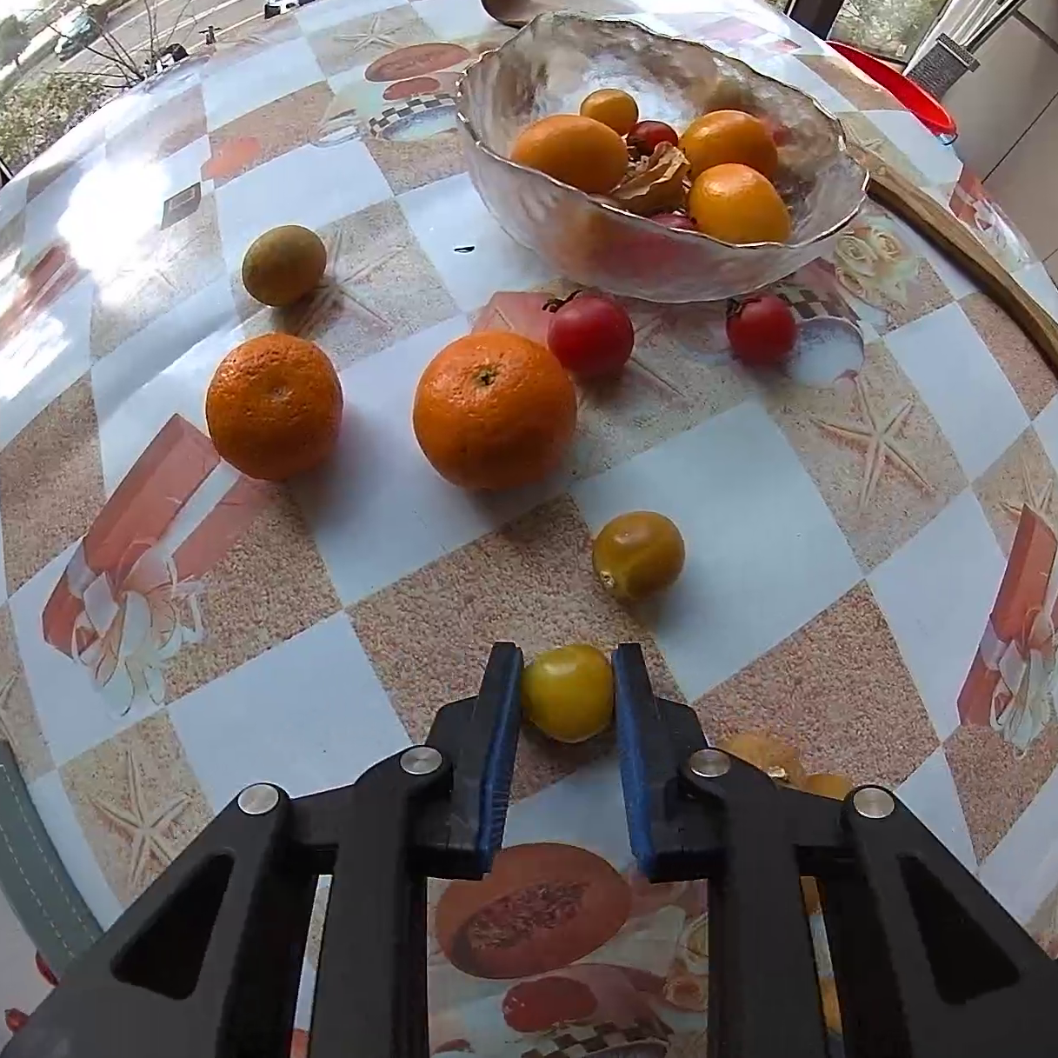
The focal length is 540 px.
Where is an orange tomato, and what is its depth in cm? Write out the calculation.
Pixel: (639, 556)
Edges: (595, 574), (681, 534)
Apparent size = √((681 − 595)² + (574 − 534)²) = 95 px
Physical size ≈ 2.2 cm
Distance = focal length × physical size / apparent size = 540 × 2.2 / 95 = 12.5 cm
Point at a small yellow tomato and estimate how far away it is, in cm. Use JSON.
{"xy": [568, 694], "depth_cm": 11.0}
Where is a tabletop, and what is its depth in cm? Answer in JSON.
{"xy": [737, 494], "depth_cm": 14.4}
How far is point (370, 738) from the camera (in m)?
0.120
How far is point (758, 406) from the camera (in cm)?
15.2
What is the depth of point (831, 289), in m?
0.167
